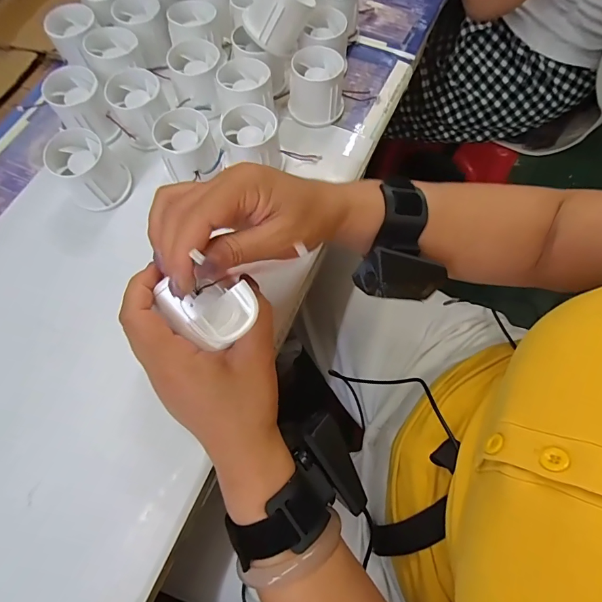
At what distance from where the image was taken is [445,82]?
65.7 cm

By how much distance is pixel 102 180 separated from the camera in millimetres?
342

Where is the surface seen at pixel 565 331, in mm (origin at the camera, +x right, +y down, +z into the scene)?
(155, 18, 225)

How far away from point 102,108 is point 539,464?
0.46 m

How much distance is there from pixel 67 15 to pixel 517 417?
0.55 metres

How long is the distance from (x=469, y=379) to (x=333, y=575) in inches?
8.18

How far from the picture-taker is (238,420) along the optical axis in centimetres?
22.8

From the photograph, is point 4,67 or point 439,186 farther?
point 4,67

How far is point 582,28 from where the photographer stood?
0.56 meters

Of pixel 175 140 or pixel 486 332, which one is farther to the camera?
pixel 486 332

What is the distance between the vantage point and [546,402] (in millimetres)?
210

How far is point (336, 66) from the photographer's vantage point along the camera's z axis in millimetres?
381

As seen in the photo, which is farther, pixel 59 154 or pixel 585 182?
pixel 585 182

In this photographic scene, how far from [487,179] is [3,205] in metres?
0.91

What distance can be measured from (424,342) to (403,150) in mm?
653

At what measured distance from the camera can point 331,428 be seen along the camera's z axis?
274 millimetres

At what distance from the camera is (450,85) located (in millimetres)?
657

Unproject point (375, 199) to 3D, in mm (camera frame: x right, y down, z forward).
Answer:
(53, -72, 273)

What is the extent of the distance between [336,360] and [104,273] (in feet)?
0.95

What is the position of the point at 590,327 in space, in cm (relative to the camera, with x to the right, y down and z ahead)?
(16.2, 1.5, 21.5)

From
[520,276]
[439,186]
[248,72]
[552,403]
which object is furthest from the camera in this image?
[248,72]

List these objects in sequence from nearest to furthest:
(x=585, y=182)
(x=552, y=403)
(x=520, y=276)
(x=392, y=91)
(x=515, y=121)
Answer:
(x=552, y=403)
(x=520, y=276)
(x=392, y=91)
(x=515, y=121)
(x=585, y=182)

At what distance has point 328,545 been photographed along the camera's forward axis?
23.8 centimetres
